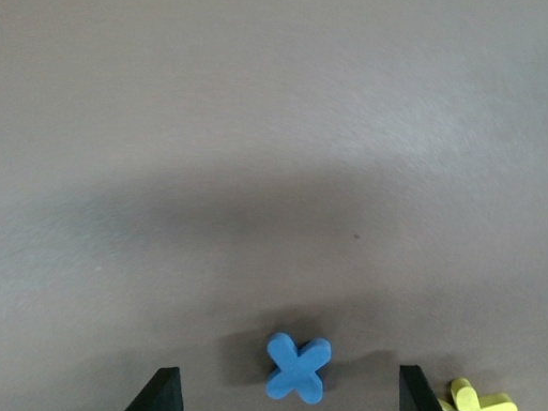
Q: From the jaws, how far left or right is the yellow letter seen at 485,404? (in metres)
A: right by 0.076 metres
